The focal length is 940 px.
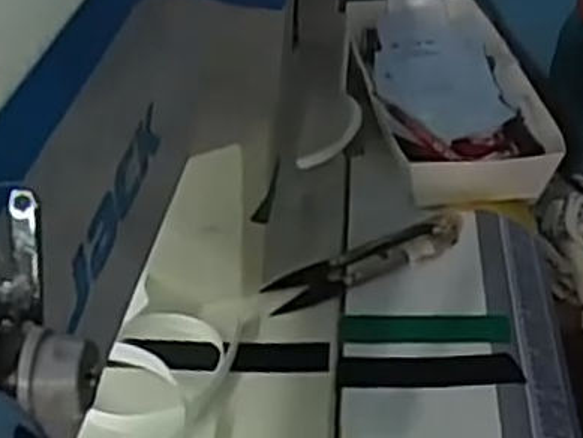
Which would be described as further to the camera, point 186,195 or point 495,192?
point 495,192

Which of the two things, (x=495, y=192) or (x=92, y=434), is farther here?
(x=495, y=192)

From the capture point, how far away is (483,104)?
55.9cm

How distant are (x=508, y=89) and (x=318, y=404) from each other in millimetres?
263

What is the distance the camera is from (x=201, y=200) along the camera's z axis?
0.393 metres

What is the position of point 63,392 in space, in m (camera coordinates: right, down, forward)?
(-0.033, 0.025, 0.148)

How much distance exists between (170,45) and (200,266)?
164 mm

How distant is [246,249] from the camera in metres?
0.435

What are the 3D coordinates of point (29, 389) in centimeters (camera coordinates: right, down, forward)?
(-3.8, 2.5, 14.8)

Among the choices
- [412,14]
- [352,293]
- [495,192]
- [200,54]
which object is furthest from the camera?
[412,14]

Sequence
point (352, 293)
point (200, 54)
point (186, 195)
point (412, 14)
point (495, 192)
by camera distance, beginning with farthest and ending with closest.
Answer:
point (412, 14) → point (495, 192) → point (352, 293) → point (186, 195) → point (200, 54)

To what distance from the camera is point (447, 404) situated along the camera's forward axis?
401mm

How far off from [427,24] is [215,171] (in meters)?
0.299

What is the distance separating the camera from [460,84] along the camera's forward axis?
58.2 centimetres

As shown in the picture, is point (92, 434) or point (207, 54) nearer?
point (207, 54)

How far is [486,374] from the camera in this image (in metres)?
0.410

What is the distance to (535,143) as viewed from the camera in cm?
50.7

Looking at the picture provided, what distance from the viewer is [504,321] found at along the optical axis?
1.430ft

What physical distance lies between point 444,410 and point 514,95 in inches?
9.39

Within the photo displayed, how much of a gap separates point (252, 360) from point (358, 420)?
0.189 ft

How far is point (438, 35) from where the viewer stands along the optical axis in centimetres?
62.3

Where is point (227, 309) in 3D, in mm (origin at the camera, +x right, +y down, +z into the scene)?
(-29, 42, 456)

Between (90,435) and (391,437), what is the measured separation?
0.390 feet
